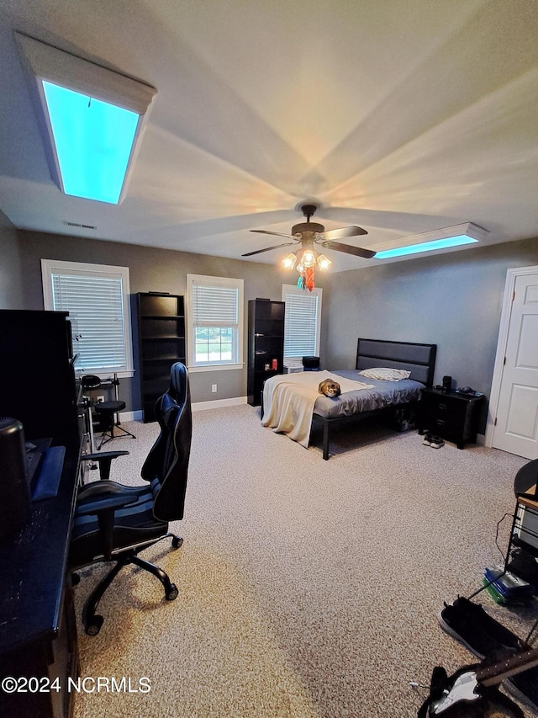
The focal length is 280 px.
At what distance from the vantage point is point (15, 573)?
789 mm

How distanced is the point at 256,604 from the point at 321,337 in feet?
16.8

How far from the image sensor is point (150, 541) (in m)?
1.50

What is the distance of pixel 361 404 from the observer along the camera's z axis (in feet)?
11.4

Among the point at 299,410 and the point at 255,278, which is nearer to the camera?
the point at 299,410

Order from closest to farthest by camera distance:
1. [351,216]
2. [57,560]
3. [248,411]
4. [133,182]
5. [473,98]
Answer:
1. [57,560]
2. [473,98]
3. [133,182]
4. [351,216]
5. [248,411]

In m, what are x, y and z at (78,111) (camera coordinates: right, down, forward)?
(-0.98, -1.27, 1.42)

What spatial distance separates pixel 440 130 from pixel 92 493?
278 centimetres

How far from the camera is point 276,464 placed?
10.1ft

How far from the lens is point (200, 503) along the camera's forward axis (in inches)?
94.2

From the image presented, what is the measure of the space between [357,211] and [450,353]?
2.63 metres

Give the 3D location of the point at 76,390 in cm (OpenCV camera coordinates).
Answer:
(-127, 21, 182)

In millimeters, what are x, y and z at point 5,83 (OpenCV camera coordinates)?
(-1202, -1254, 1263)

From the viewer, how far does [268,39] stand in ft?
3.46

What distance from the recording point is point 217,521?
2189 mm

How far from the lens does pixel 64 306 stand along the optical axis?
12.2ft

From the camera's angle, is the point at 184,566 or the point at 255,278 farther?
the point at 255,278

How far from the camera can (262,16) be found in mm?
972

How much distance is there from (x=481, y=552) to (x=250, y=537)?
1614mm

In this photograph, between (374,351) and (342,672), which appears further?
(374,351)

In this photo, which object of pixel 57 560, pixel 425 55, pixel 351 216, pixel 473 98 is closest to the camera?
pixel 57 560

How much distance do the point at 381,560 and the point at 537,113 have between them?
105 inches

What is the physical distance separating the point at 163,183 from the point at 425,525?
337cm
